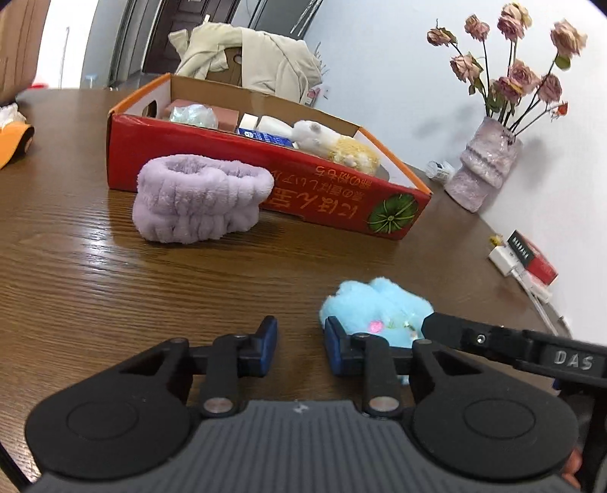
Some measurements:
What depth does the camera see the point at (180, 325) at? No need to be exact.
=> approx. 146 millimetres
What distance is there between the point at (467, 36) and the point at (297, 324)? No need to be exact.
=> approx. 1086 millimetres
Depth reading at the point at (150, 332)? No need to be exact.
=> approx. 135 millimetres
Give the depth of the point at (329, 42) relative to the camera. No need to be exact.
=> approx. 1666 millimetres
